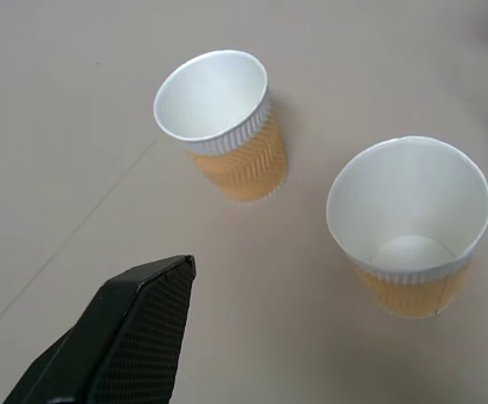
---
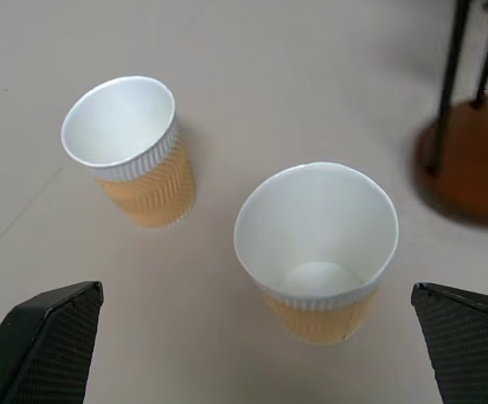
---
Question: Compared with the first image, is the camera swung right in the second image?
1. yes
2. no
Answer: 1

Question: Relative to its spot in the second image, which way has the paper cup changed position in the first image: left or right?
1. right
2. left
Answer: 1

